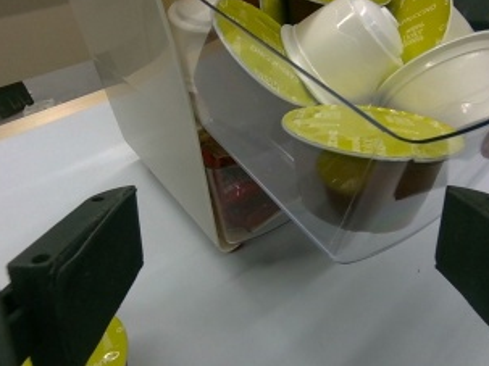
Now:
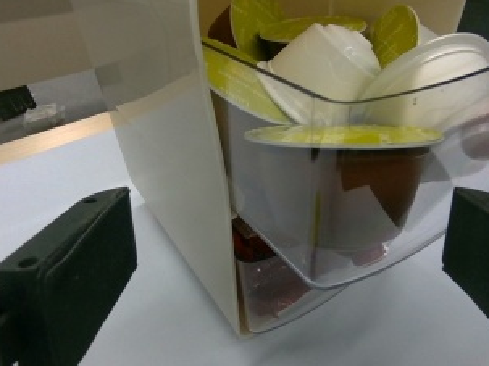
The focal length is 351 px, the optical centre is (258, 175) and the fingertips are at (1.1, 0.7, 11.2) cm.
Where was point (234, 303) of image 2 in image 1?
[210, 213]
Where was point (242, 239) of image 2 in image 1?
[213, 156]
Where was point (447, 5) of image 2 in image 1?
out of view
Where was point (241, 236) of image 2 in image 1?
[212, 154]
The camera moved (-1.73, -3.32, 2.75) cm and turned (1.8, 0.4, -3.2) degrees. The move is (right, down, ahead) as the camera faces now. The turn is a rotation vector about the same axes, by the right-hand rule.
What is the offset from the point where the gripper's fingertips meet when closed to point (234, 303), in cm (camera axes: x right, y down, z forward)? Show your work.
Match in image 1: (210, 213)
Lens distortion: small
Corrected for the turn = (210, 213) rotated by (-1.8, -0.4, 3.2) degrees = (205, 221)
Disparity in y = 221 - 303 = -82 px
Pixels from centre = 221 - 175 = 46 px
Depth = (focal length * move down - pixels from centre * move ahead) / disparity = (351 * (-3.32) - 46 * 2.75) / (-82) = (-1165.32 - 126.5) / (-82) = -1291.82 / (-82) = 15.8 cm
Right of the camera = (x - centre x) * depth / focal length = (234 - 258) * 15.8 / 351 = -1.1 cm
Down from the camera = (y - centre y) * depth / focal length = (303 - 175) * 15.8 / 351 = 5.8 cm
Offset = (right, down, depth) - fingertips = (-1.1, 5.8, 15.8) - (1.1, 0.7, 11.2) = (-2.2, 5.1, 4.6) cm
Between the fingers? no
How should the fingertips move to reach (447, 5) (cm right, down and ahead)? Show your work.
Match in image 1: out of view, so can't triangulate
Depth by eye ≈ 15.1 cm
Right of the camera ≈ 8.3 cm
Down from the camera ≈ -7.4 cm
Offset = (right, down, depth) - fingertips = (8.3, -7.4, 15.1) - (1.1, 0.7, 11.2) = (7.2, -8.1, 3.9) cm
Between the fingers? no
